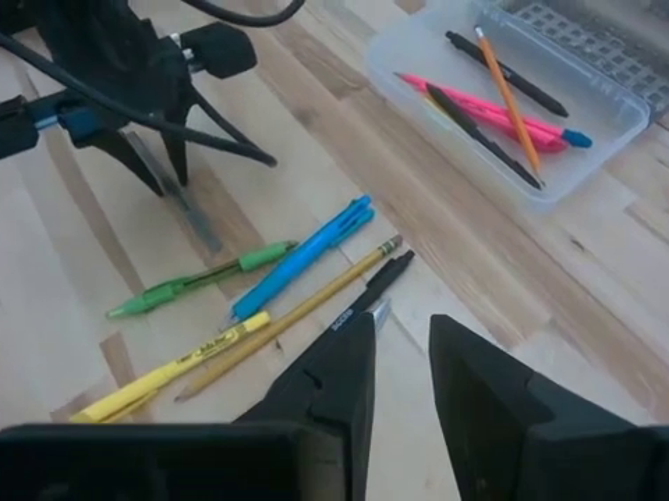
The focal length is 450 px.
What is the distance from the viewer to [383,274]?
0.327 metres

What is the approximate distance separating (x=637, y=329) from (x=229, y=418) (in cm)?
28.2

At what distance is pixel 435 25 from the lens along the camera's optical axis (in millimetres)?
436

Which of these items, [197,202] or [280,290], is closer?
[280,290]

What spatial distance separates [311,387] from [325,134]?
35.4 cm

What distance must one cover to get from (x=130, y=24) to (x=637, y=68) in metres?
0.433

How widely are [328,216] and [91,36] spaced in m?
0.192

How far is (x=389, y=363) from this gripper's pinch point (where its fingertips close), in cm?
20.2

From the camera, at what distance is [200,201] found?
37.4cm

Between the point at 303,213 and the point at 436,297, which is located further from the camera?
the point at 303,213

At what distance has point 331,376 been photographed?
73mm

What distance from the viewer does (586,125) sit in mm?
379

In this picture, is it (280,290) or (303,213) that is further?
(303,213)

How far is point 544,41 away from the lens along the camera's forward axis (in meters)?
0.389

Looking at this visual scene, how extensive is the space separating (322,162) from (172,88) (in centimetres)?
14.1

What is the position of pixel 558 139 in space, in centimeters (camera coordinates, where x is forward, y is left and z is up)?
(36.4, -18.5, 9.1)

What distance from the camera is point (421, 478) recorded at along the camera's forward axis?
26.7 centimetres

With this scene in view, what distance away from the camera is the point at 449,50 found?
0.438 metres

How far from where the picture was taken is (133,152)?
13.43 inches

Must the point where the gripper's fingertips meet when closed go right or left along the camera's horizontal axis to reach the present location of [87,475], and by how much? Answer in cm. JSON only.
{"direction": "left", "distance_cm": 3.6}

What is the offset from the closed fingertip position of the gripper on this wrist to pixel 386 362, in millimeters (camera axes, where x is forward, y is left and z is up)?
(193, -19, -56)

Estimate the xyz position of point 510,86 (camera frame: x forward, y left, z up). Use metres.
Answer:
(0.410, -0.163, 0.151)

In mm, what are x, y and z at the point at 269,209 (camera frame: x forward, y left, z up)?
(366, 51, 33)

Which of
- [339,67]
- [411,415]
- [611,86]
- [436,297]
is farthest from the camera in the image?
[339,67]

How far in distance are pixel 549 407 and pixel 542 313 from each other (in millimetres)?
276

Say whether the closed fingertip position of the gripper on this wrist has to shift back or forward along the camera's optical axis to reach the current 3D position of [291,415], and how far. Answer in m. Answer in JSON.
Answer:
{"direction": "back", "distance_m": 0.048}

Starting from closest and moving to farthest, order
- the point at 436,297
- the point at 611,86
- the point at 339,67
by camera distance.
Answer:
the point at 436,297 < the point at 611,86 < the point at 339,67
